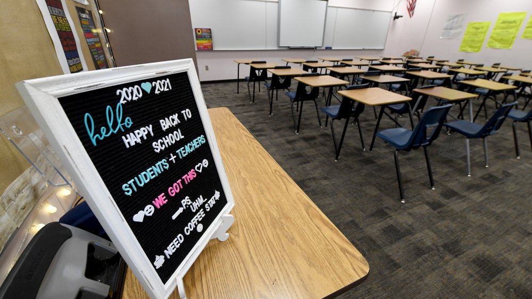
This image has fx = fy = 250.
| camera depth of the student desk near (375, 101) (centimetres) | 194 |
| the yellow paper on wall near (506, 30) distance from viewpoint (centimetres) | 433 |
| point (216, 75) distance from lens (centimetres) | 501 |
